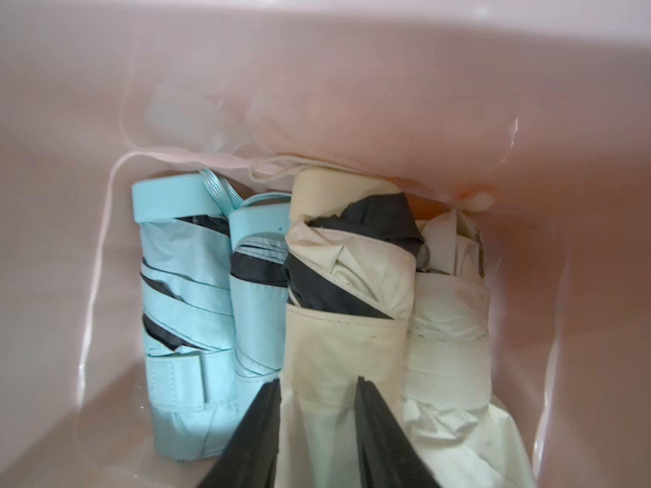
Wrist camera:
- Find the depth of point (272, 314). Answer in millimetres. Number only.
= 149
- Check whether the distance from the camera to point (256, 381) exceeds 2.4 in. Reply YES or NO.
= YES
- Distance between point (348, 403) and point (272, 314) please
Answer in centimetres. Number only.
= 6.8
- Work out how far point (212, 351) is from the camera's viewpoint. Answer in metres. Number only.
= 0.163
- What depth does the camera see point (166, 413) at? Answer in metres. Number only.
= 0.165
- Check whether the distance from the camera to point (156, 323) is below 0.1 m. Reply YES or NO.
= NO
